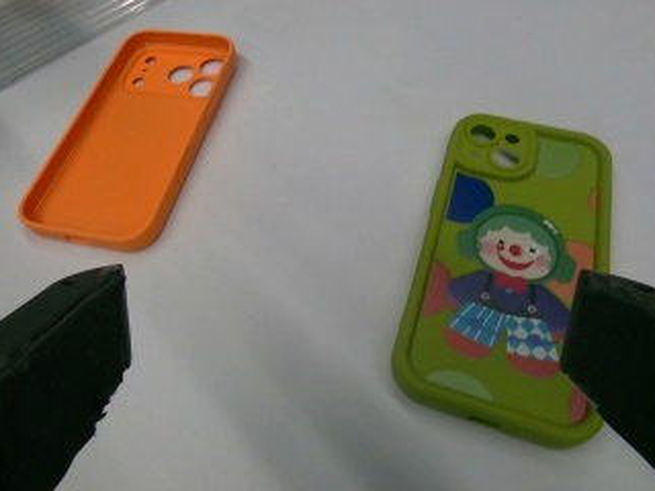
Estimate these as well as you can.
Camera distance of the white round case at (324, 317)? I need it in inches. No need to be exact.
I can't spot any white round case.
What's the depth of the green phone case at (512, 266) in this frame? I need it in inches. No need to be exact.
The camera is 8 inches from the green phone case at (512, 266).
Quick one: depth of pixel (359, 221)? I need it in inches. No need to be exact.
It's about 8 inches away.
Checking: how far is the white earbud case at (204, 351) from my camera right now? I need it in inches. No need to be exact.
I can't answer that: there isn't a white earbud case in the photo.
